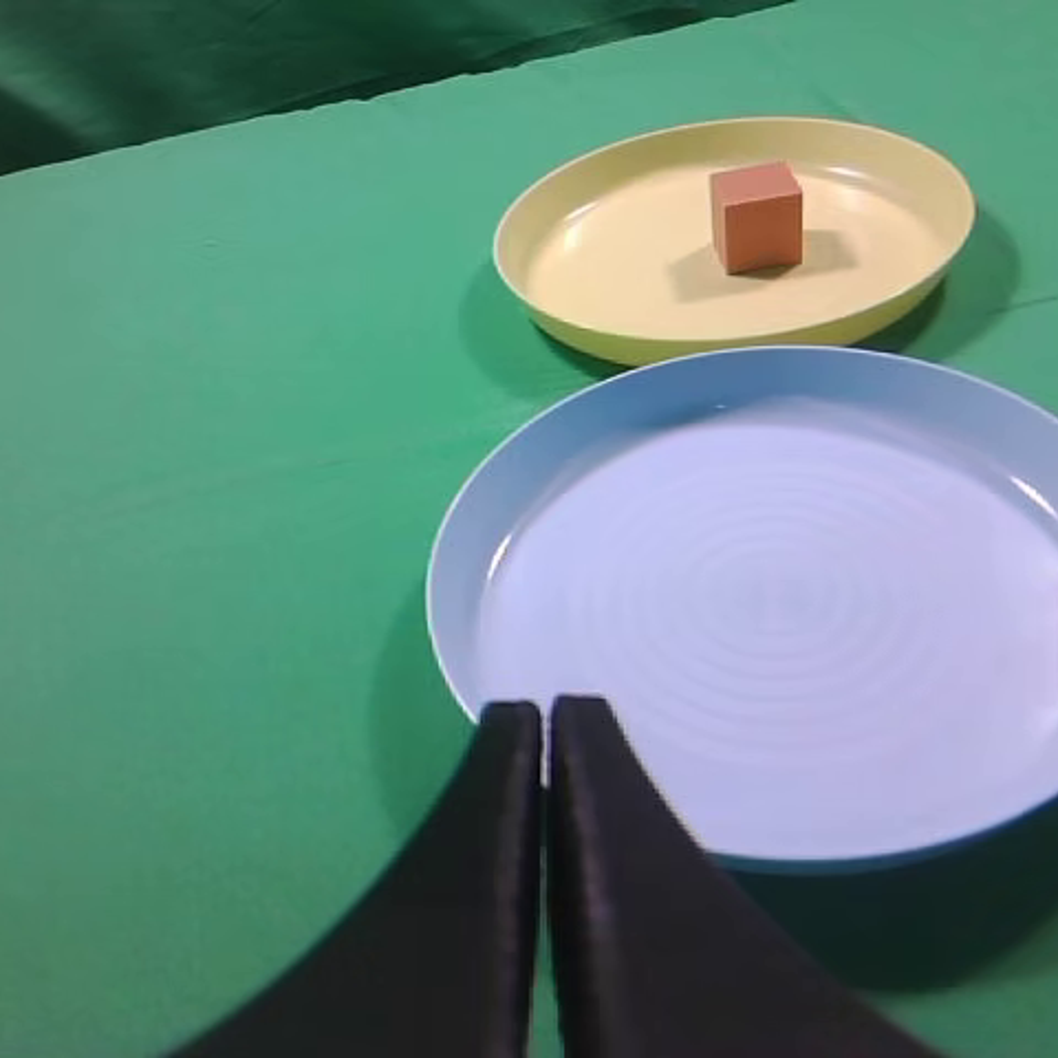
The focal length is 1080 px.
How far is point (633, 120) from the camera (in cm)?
60.8
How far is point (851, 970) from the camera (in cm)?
24.5
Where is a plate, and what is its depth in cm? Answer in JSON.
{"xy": [596, 252], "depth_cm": 49.5}
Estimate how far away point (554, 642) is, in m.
0.314
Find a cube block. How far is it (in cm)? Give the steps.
Position in the image: (754, 217)
Endpoints: (754, 167), (759, 274)
Size in the image = √((759 − 754)² + (274 − 167)²) = 107 px
True size ≈ 4.5 cm
Depth = focal length × true size / size in the image = 1080 × 4.5 / 107 = 45.4 cm
